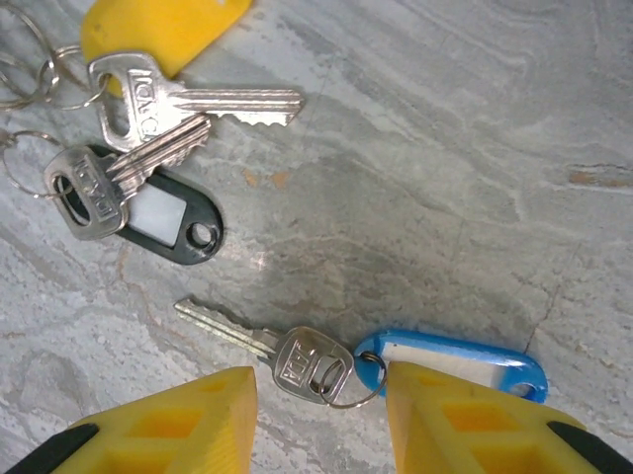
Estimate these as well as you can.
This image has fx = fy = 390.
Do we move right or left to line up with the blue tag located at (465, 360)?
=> Right
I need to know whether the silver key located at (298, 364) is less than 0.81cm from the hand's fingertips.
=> No
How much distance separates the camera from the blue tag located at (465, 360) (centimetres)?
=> 10cm
